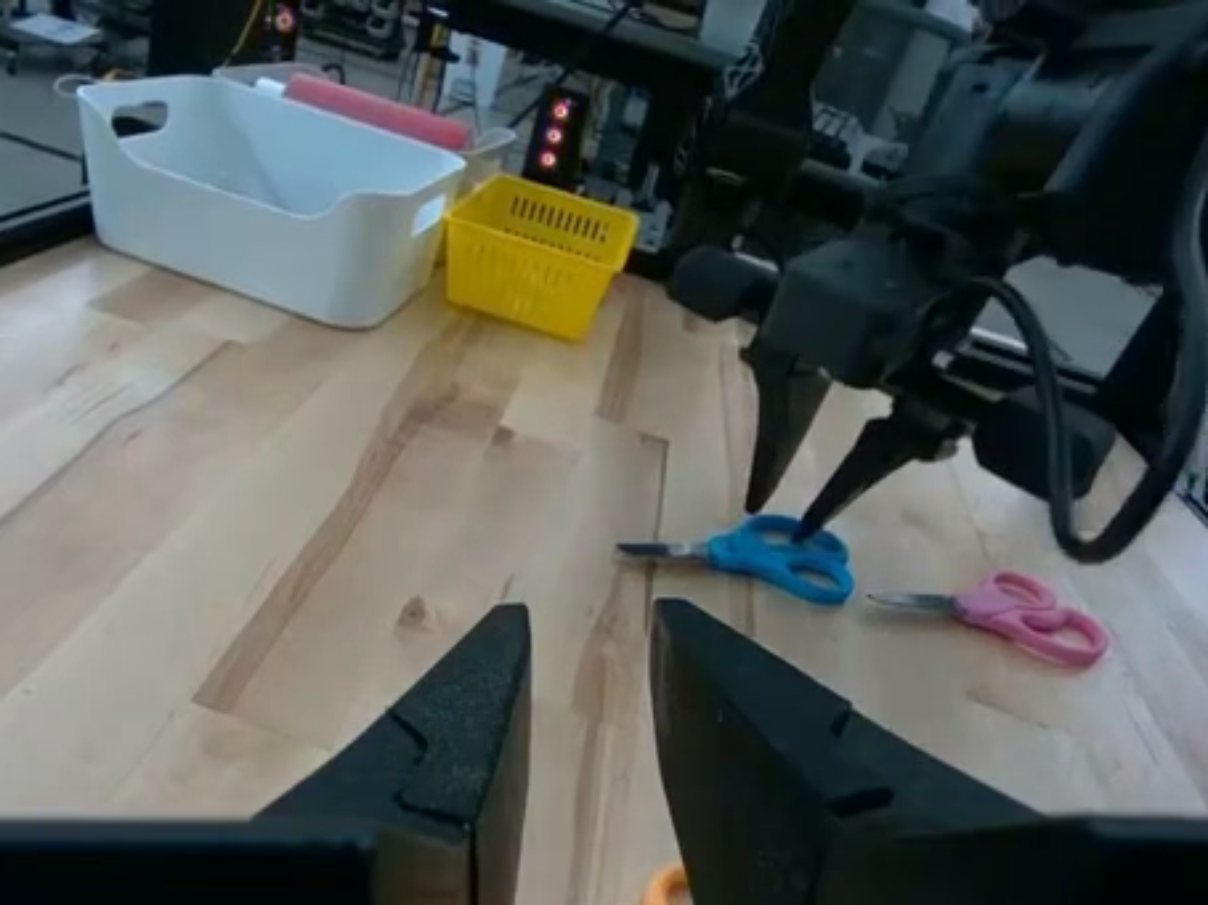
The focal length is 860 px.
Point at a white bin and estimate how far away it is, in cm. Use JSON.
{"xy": [296, 181], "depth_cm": 58.0}
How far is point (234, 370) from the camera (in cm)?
41.8
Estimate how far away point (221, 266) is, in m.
0.480
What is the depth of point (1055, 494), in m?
0.303
